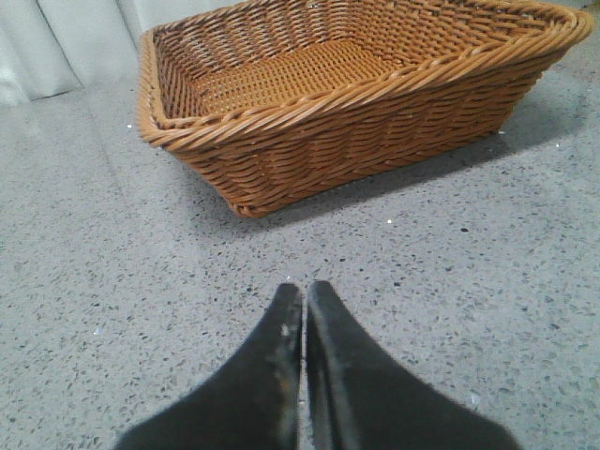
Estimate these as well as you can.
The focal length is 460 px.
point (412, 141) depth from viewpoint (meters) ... 0.252
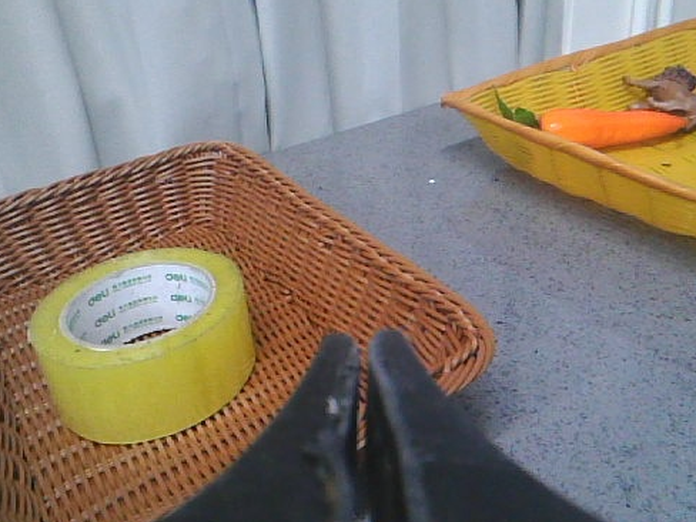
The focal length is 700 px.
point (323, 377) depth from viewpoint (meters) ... 0.095
